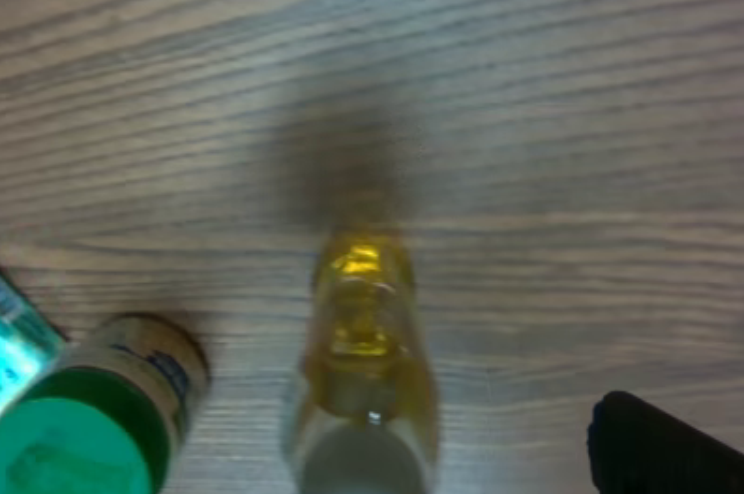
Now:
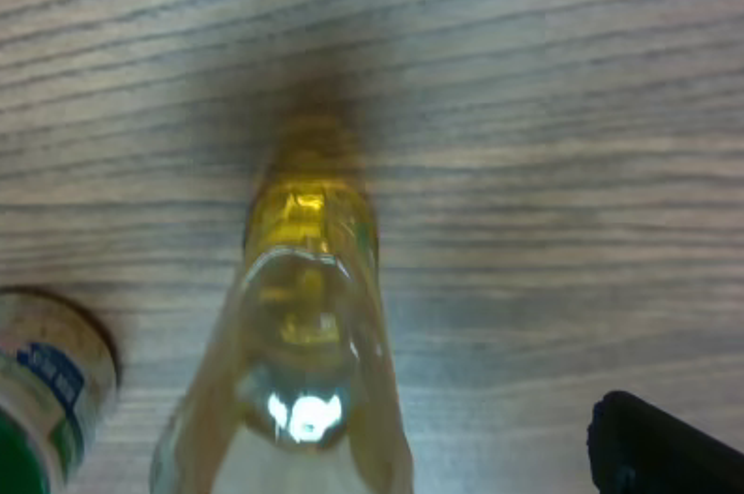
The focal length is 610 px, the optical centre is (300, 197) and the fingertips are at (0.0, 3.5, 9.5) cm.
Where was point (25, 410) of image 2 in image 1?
[156, 396]
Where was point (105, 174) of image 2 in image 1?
[210, 229]
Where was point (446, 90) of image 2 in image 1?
[464, 173]
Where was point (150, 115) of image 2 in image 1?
[246, 186]
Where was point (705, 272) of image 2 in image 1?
[665, 315]
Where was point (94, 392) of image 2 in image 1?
[195, 392]
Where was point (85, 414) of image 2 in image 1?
[190, 407]
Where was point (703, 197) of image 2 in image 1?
[659, 256]
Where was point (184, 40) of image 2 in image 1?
[274, 133]
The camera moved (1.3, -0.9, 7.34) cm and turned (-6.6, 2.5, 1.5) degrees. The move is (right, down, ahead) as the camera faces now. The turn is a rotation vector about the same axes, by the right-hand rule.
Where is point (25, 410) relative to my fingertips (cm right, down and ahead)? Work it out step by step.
In image 1: (156, 396)
Lens distortion: small
Without the rotation = (156, 396) rotated by (6.6, -2.5, -1.5) degrees = (137, 326)
Disparity in x = 137 - 25 = 112 px
Pixels from centre = 137 - 300 = -163 px
Depth = (focal length * move right - pixels from centre * move ahead) / disparity = (610 * 1.3 - (-163) * 7.34) / 112 = (793 - (-1196.42)) / 112 = 1989.42 / 112 = 17.8 cm
Right of the camera = (x - centre x) * depth / focal length = (25 - 300) * 17.8 / 610 = -8.0 cm
Down from the camera = (y - centre y) * depth / focal length = (410 - 197) * 17.8 / 610 = 6.2 cm
Offset = (right, down, depth) - fingertips = (-8.0, 6.2, 17.8) - (0.0, 3.5, 9.5) = (-8.0, 2.7, 8.3) cm
Would closing now pinch that exact spot? no
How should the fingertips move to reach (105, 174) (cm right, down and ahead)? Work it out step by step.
In image 1: (210, 229)
Lens distortion: small
Without the rotation = (210, 229) rotated by (6.6, -2.5, -1.5) degrees = (183, 161)
Disparity in x = 183 - 105 = 78 px
Pixels from centre = 183 - 300 = -117 px
Depth = (focal length * move right - pixels from centre * move ahead) / disparity = (610 * 1.3 - (-117) * 7.34) / 78 = (793 - (-858.78)) / 78 = 1651.78 / 78 = 21.2 cm
Right of the camera = (x - centre x) * depth / focal length = (105 - 300) * 21.2 / 610 = -6.8 cm
Down from the camera = (y - centre y) * depth / focal length = (174 - 197) * 21.2 / 610 = -0.8 cm
Offset = (right, down, depth) - fingertips = (-6.8, -0.8, 21.2) - (0.0, 3.5, 9.5) = (-6.8, -4.3, 11.7) cm
Would closing now pinch that exact spot? no
